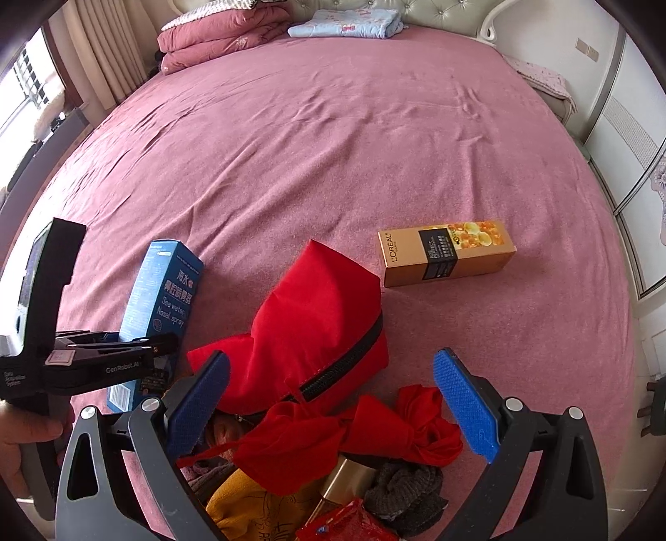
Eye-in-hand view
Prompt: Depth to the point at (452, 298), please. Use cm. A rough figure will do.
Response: 21

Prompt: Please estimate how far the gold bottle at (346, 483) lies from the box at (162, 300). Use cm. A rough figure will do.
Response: 20

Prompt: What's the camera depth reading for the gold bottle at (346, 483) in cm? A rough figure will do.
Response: 13

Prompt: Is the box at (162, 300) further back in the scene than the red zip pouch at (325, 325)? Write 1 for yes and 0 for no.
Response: 1

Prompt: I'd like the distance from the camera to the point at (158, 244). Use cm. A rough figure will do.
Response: 20

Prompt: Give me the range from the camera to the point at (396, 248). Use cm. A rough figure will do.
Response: 20

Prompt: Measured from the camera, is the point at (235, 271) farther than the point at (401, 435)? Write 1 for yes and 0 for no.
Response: 1

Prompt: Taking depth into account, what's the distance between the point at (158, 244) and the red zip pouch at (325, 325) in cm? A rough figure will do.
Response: 18

